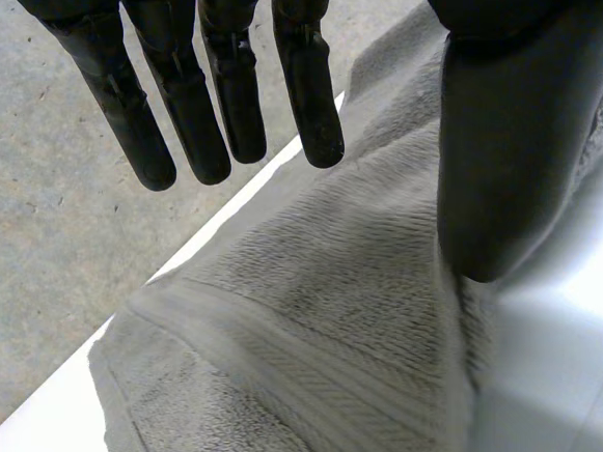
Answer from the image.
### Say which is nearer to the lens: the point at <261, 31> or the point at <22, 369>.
The point at <22, 369>

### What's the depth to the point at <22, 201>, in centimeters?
49.4 centimetres

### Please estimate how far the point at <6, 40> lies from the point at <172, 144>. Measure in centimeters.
22.4 centimetres

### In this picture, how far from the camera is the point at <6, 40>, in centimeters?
48.4 centimetres

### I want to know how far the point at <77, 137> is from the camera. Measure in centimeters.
52.0 centimetres

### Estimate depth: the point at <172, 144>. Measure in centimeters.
57.3 centimetres

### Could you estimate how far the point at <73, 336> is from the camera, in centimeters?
52.1 centimetres

